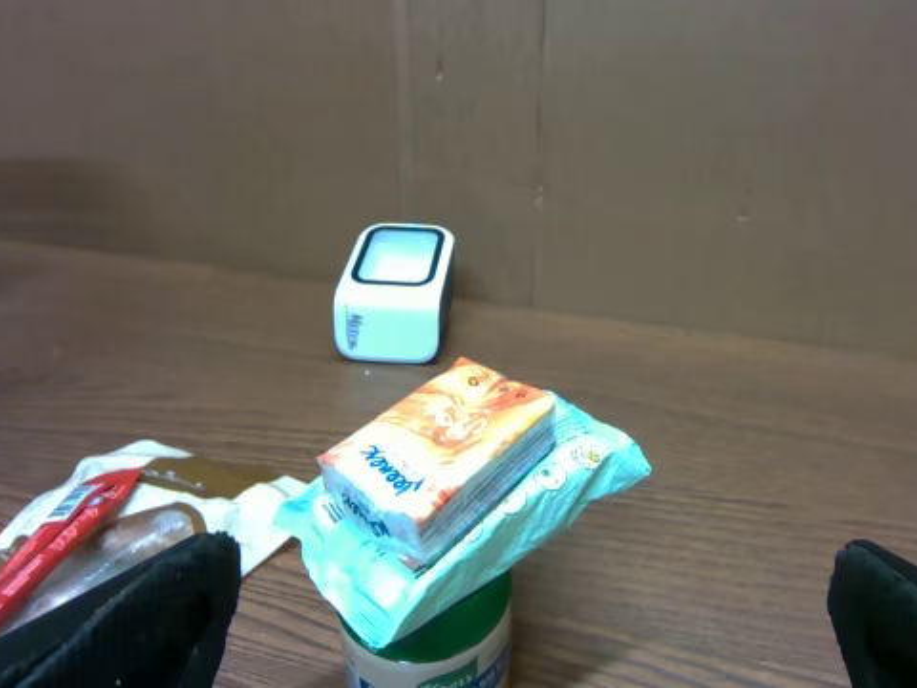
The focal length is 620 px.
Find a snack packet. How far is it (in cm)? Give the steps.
Location: (421, 471)
Edge pixels: (358, 525), (520, 382)
Apparent size = √((520 − 358)² + (525 − 382)²) = 216 px
Physical size ≈ 7.7 cm
Distance = focal length × physical size ÷ apparent size = 620 × 7.7 ÷ 216 = 22.1 cm
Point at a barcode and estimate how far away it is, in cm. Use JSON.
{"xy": [86, 488], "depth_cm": 32.7}
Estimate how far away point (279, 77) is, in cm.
63.4
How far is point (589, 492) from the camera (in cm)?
23.6
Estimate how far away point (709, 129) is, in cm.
54.8
